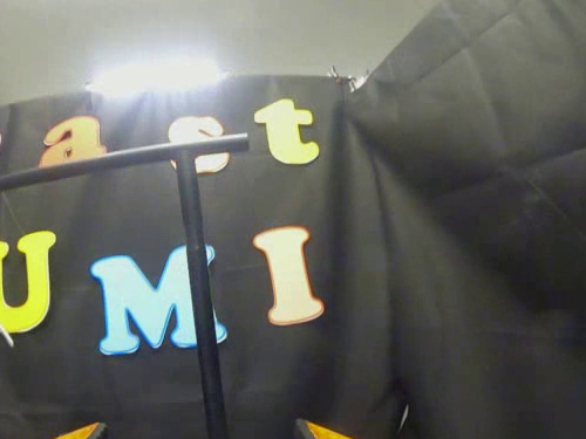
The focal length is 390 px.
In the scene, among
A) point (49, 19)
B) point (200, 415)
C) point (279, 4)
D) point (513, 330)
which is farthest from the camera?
point (279, 4)

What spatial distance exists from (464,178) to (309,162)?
51.3 cm

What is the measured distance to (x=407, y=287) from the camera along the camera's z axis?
96.2cm

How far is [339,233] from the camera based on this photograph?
109.2 centimetres

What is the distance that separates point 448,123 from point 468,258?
348mm

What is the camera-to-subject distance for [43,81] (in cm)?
232.3

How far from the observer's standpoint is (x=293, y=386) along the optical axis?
92.9cm

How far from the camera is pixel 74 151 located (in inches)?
39.20

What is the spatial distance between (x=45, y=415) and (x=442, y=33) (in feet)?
5.06

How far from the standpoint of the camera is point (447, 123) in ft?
2.68

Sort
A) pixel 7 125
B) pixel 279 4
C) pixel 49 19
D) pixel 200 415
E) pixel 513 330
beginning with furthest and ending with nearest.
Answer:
1. pixel 279 4
2. pixel 49 19
3. pixel 7 125
4. pixel 200 415
5. pixel 513 330

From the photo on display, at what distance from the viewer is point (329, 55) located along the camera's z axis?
285.6 centimetres

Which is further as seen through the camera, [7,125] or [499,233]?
[7,125]

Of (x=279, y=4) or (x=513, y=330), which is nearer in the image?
(x=513, y=330)

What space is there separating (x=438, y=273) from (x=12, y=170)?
1.26 metres

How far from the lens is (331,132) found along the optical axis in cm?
120.9

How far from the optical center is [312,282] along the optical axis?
1033mm

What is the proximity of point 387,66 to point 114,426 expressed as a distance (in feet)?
4.60

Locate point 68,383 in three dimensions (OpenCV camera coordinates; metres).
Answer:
(-0.571, 0.482, 0.756)

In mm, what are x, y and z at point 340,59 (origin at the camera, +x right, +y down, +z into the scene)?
(477, -1545, 2922)

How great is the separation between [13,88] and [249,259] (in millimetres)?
2786

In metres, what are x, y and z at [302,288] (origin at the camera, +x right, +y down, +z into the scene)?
(0.031, 0.214, 1.018)

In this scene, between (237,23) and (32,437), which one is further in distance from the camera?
(237,23)
